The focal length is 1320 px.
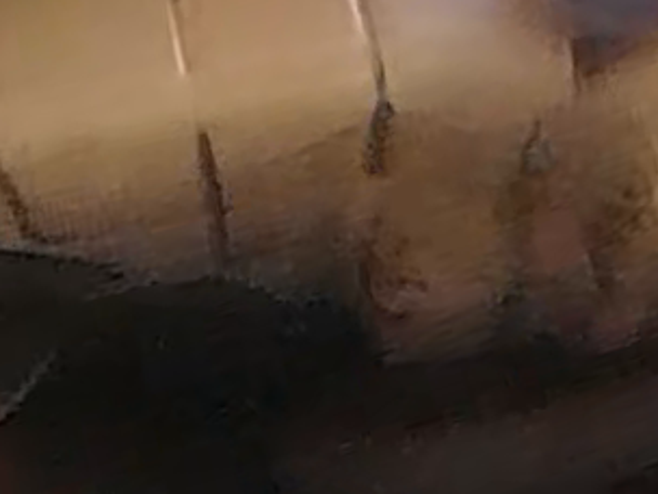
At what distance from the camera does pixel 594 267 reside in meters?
0.33

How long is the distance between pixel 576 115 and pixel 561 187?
0.02m

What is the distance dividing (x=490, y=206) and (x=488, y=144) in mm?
22

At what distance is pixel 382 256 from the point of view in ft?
1.11

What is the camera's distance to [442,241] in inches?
12.95

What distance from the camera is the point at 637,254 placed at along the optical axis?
1.038ft

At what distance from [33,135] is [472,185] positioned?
104 millimetres

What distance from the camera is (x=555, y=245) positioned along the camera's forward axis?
0.32 m

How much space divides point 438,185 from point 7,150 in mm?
103

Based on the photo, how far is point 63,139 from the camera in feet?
0.85

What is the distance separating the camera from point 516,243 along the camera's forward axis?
1.059 ft

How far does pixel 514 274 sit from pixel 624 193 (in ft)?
0.15

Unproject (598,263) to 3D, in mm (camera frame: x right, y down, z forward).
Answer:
(66, 4, 322)

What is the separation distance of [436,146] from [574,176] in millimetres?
32

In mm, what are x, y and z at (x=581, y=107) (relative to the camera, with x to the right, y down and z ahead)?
(53, -29, 279)

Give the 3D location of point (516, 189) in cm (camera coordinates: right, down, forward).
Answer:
(4.3, -1.3, 30.6)

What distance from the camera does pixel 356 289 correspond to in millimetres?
354

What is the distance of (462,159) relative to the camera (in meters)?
0.30
